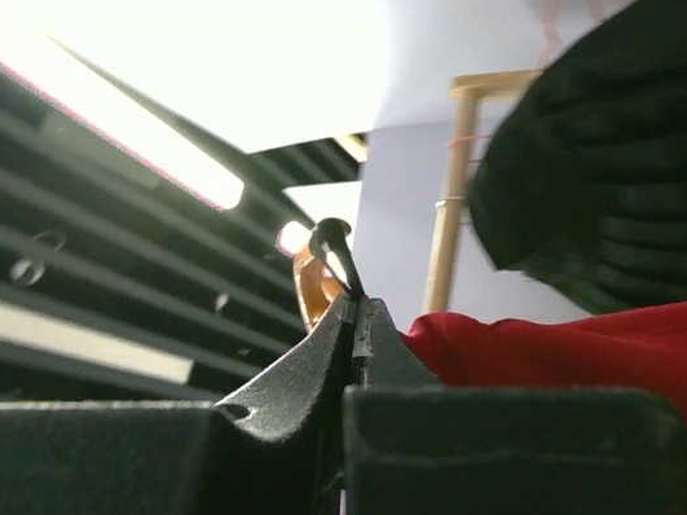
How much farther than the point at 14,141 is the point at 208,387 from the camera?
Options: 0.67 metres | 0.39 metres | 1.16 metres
0.67 metres

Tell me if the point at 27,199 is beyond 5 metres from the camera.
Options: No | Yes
No

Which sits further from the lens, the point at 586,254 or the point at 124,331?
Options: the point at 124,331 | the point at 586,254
the point at 124,331

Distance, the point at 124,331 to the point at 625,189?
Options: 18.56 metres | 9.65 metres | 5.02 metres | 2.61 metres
2.61 metres

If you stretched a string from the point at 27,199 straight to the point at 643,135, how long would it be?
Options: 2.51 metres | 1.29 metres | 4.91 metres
2.51 metres

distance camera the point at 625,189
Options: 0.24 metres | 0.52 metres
0.52 metres

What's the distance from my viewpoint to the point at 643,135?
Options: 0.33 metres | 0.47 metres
0.47 metres

